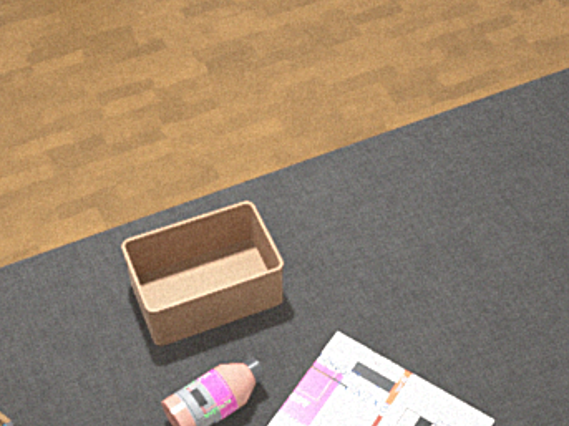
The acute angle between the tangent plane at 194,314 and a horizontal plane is 90 degrees.
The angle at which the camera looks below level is 52 degrees.
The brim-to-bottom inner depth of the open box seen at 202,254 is 7.4 centimeters.
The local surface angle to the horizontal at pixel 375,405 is 0 degrees.
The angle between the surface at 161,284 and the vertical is 90 degrees.
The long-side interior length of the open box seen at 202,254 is 16.1 centimeters.
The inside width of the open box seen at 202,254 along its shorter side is 10.4 centimeters.
